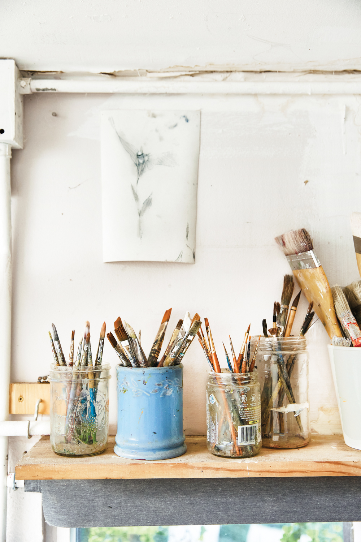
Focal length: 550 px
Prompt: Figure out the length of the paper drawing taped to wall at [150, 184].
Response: 0.227 metres

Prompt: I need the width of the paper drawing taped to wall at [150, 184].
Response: 0.143 metres

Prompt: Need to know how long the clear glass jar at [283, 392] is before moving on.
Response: 0.151 metres

